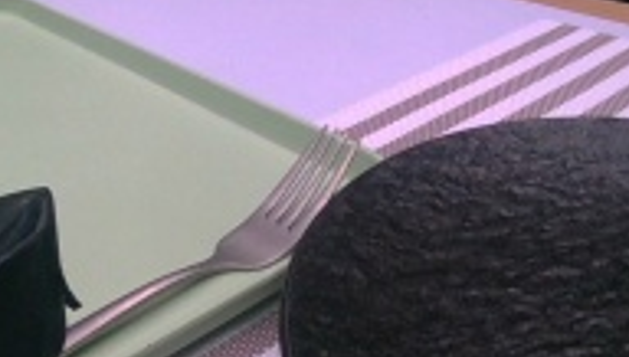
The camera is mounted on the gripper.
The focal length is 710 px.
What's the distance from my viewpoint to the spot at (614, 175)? Roughly 25.0 centimetres.
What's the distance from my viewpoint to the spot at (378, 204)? Roughly 23.0 centimetres.
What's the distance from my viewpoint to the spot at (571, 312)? Roughly 20.0 centimetres.
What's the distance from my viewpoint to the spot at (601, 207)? Roughly 23.9 centimetres.
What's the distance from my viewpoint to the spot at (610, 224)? Roughly 23.3 centimetres.
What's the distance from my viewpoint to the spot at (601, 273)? Roughly 21.4 centimetres.
